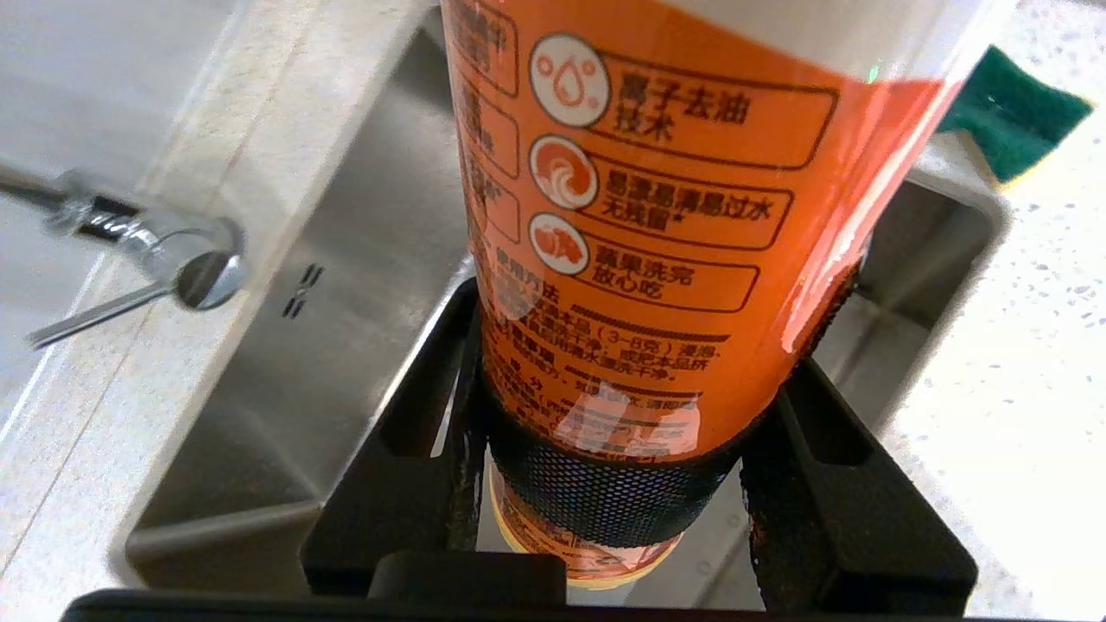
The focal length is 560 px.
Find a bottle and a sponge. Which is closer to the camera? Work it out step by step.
Bottle: pixel (696, 132), depth ~ 4.4 cm
Sponge: pixel (1020, 115), depth ~ 27.3 cm
Comparison: 4.4 < 27.3
Closer to the camera: bottle
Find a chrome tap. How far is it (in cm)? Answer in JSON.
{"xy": [186, 247], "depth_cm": 35.9}
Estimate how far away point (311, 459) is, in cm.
56.9
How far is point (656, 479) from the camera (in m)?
0.079
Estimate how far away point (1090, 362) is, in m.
0.246
